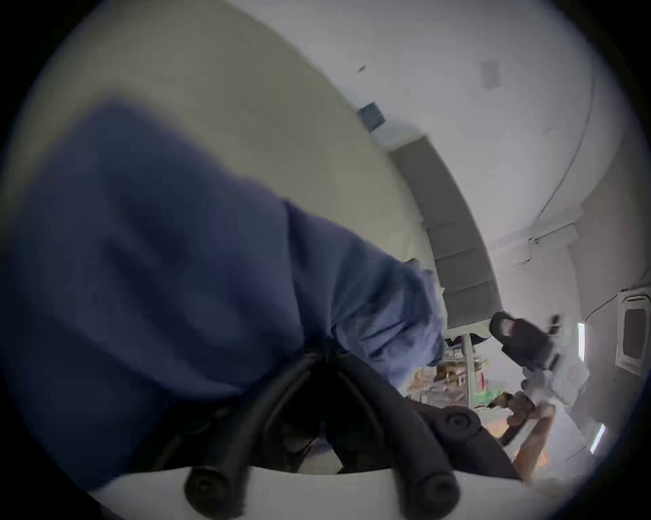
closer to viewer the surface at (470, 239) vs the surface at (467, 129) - the surface at (470, 239)
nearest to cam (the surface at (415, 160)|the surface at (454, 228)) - the surface at (454, 228)
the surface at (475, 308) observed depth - 67.5 cm
